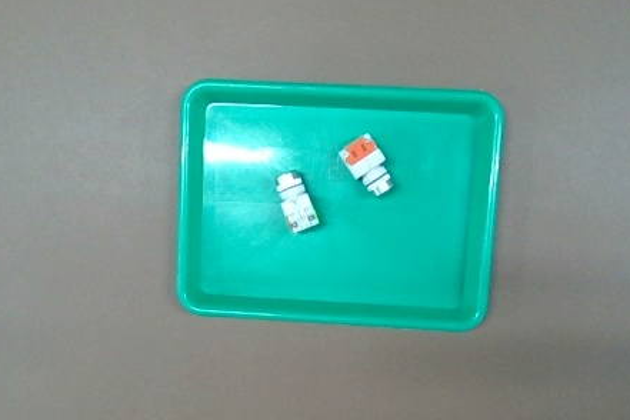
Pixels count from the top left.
Side to side, the width of the green tray near <400, 259> is about 34 cm.
The green tray near <400, 259> is at a depth of 62 cm.
